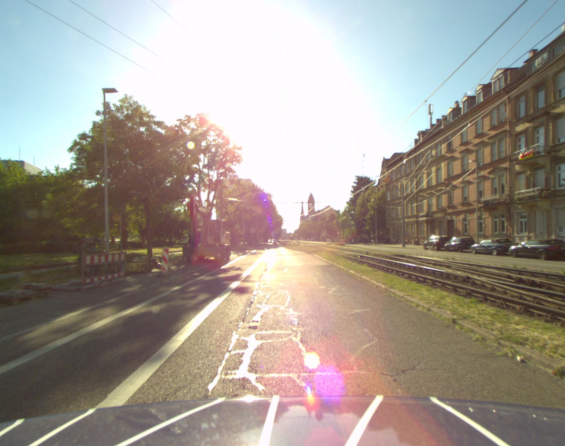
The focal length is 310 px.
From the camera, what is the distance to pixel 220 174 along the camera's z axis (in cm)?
3946

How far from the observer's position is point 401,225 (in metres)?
57.6

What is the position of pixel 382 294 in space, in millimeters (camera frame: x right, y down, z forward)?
(2695, 1988, 8343)

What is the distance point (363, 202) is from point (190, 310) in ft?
245

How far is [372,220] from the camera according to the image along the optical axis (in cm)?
7145

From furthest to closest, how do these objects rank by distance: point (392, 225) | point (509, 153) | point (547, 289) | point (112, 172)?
point (392, 225) → point (509, 153) → point (112, 172) → point (547, 289)

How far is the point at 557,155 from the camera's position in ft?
83.5

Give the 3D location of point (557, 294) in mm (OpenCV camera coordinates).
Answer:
(7202, 1925, 8131)

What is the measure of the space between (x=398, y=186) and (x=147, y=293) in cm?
5712

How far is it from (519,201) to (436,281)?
77.6 feet

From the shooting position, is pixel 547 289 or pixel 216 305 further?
pixel 547 289

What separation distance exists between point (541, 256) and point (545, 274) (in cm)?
1157

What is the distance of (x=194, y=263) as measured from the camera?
21820mm

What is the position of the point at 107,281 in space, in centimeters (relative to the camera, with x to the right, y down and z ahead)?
(-631, 213, 1066)

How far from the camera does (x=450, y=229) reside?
136ft

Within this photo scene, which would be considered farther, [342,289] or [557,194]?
[557,194]

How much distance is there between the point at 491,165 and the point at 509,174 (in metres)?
2.85

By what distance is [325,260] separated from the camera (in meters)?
20.1

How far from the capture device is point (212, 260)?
81.8ft

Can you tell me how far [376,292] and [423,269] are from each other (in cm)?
619

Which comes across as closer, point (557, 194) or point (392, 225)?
point (557, 194)

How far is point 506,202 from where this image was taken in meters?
30.5

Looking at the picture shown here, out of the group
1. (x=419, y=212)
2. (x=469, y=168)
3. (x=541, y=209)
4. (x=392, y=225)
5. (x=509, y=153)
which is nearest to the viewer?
(x=541, y=209)
